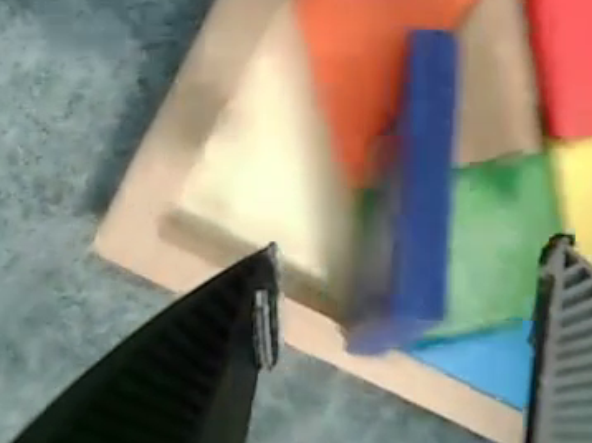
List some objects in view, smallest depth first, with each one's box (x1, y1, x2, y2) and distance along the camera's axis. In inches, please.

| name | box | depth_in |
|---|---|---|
| blue puzzle piece | [346, 30, 458, 354] | 4.4 |
| green puzzle piece | [360, 154, 561, 337] | 5.5 |
| blue puzzle piece | [407, 321, 532, 410] | 6.0 |

